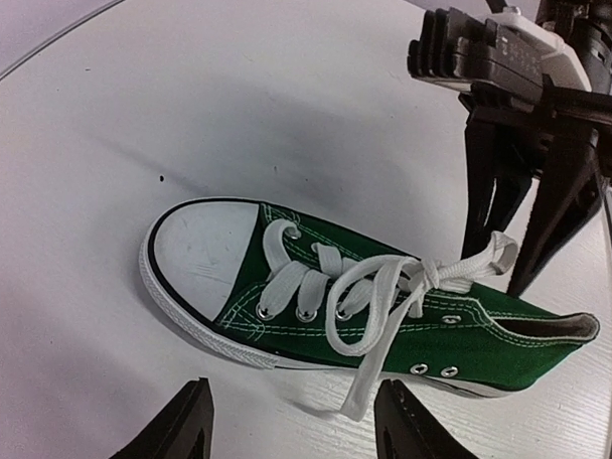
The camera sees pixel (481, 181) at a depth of 16 cm.
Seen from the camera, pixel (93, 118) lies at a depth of 24 cm.
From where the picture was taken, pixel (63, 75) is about 26 cm away.
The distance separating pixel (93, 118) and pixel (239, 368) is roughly 23 cm.
